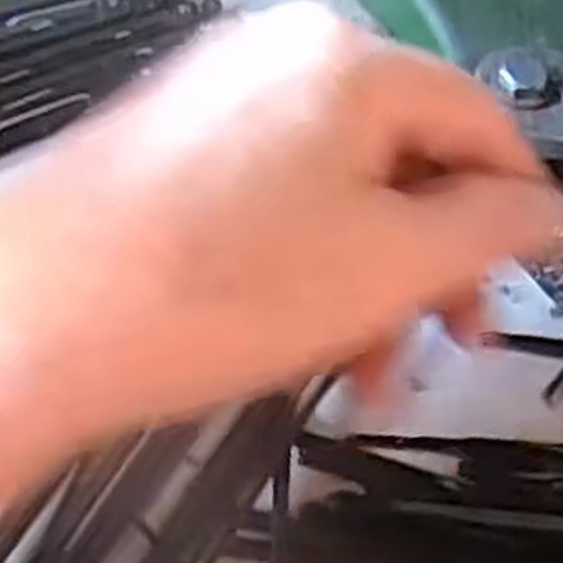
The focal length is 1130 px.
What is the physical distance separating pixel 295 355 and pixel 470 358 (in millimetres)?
112

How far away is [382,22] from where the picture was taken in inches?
13.16

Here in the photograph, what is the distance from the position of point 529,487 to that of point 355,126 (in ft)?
0.396

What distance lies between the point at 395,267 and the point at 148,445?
0.100 metres

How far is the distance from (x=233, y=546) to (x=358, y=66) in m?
0.117

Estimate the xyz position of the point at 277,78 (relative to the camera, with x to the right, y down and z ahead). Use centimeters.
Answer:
(-0.1, -3.5, 19.3)

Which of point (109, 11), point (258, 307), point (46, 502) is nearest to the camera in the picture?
point (258, 307)

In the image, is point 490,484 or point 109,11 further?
point 109,11

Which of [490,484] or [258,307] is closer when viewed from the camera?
[258,307]

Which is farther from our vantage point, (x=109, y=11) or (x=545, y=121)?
(x=109, y=11)

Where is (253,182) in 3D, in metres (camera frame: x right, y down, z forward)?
(-0.004, -0.016, 0.182)

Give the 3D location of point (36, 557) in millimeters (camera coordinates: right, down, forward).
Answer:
(-54, 61, 259)

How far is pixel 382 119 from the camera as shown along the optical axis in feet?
0.661

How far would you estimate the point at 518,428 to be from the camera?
0.282 metres

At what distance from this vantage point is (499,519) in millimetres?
271

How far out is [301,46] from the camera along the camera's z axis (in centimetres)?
19.7

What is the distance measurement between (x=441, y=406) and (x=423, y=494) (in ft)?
0.075

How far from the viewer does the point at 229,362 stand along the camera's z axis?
18.1 centimetres

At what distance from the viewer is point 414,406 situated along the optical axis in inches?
11.11

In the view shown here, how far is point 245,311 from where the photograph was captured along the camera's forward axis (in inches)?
7.09

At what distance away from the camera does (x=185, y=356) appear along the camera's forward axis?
17.7 cm

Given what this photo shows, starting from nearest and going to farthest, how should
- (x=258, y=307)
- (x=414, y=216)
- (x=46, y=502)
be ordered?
(x=258, y=307) < (x=414, y=216) < (x=46, y=502)

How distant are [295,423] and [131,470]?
40 millimetres
